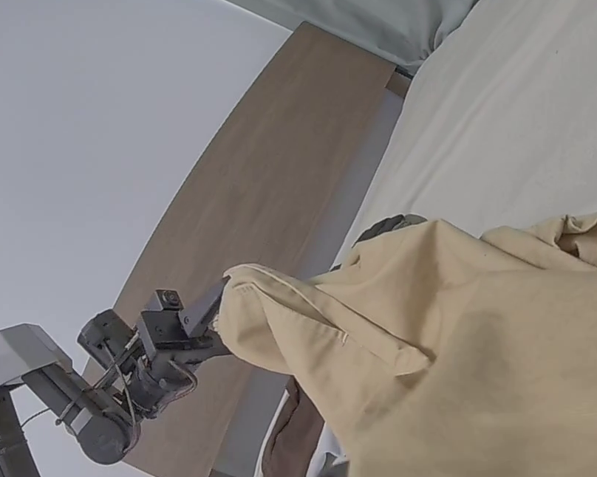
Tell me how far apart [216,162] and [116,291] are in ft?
1.496

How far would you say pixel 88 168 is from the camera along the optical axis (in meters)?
1.129

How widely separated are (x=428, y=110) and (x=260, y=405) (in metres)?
0.841

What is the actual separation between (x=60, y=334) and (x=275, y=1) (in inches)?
49.92

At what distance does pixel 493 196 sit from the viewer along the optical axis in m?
0.374

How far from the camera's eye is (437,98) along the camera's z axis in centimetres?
83.0

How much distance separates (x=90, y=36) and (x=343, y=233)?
3.795 ft

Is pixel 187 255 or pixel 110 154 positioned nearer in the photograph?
pixel 187 255

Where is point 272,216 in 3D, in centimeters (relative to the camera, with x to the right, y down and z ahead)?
(-7.5, -6.1, 110.1)

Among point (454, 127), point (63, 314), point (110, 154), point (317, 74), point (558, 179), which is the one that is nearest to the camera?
point (558, 179)

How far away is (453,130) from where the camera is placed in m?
0.604

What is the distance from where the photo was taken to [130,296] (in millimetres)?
993

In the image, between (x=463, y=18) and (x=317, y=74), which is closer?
(x=463, y=18)

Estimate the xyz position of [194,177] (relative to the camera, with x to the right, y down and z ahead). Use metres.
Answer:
(-0.300, -0.174, 1.113)

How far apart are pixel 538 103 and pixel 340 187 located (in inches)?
32.94

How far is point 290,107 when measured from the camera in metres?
1.229

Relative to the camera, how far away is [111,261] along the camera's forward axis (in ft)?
3.471

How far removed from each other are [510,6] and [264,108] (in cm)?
77.9

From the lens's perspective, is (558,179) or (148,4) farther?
(148,4)

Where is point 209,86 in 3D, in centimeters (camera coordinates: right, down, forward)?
(-31.5, -51.1, 128.5)

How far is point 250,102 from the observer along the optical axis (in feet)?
3.985

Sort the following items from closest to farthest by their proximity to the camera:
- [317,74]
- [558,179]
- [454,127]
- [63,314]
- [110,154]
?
1. [558,179]
2. [454,127]
3. [63,314]
4. [110,154]
5. [317,74]

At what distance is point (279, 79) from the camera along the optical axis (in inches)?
49.47
